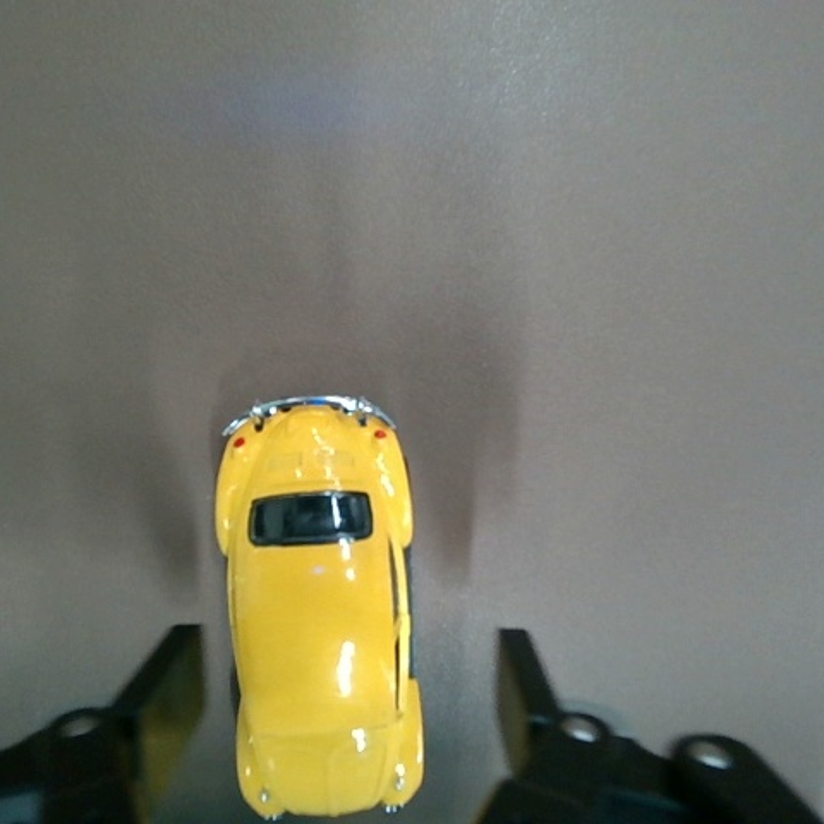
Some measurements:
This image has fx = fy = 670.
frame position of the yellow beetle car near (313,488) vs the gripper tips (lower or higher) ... higher
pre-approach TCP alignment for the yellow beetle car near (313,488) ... left 1cm, then up 5cm
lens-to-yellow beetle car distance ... 14cm
